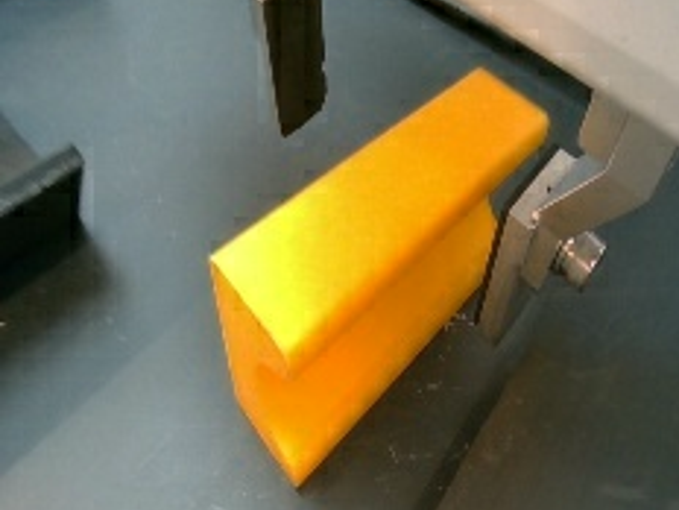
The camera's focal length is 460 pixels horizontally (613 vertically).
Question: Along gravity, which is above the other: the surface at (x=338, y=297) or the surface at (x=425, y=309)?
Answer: the surface at (x=338, y=297)

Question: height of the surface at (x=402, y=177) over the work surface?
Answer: 47 mm

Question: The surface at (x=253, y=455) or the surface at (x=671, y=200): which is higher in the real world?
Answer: the surface at (x=671, y=200)

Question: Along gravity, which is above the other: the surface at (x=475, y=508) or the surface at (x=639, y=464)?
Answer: the surface at (x=639, y=464)

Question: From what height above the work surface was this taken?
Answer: 122 mm

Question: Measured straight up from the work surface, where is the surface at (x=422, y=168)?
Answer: 47 mm

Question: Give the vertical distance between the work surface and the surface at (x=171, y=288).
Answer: 0 mm

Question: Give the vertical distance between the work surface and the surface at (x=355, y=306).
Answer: 45 mm

